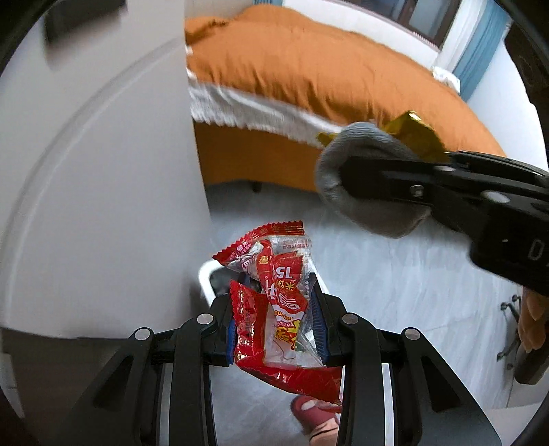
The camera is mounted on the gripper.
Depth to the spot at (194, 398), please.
4.1cm
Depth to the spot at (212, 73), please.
33.7cm
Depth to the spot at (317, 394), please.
7.5cm
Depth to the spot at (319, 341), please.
7.7cm
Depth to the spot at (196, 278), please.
48.3cm
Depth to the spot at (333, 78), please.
38.0cm
